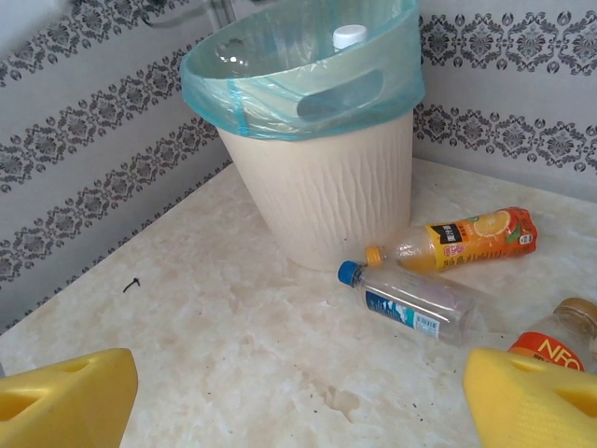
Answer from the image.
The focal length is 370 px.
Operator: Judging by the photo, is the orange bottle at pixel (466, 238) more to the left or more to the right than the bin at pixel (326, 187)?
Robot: Right
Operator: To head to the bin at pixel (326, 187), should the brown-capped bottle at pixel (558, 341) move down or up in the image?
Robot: Up
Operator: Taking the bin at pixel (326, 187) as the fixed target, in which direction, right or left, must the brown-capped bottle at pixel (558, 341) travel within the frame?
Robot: Left
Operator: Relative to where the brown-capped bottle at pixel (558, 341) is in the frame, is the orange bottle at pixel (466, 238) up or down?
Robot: Up
